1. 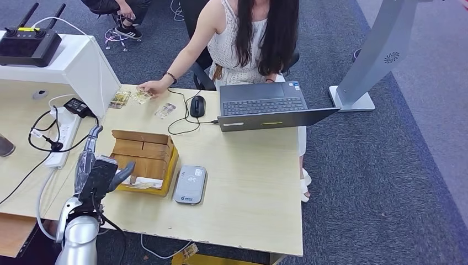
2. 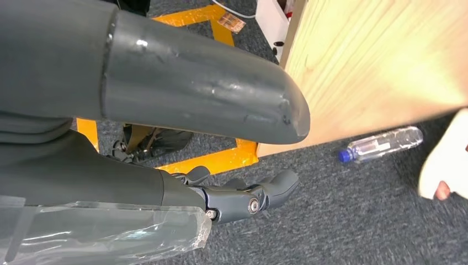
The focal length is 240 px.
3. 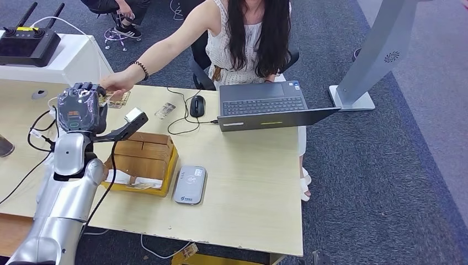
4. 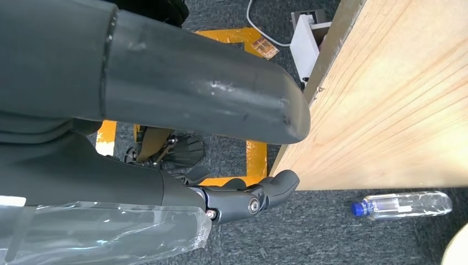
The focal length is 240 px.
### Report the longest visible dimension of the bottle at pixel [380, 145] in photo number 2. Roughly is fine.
Approx. 0.23 m.

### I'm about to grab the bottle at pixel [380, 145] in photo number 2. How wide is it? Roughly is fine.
Approx. 0.06 m.

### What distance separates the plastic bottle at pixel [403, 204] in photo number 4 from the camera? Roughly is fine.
Approx. 0.55 m.

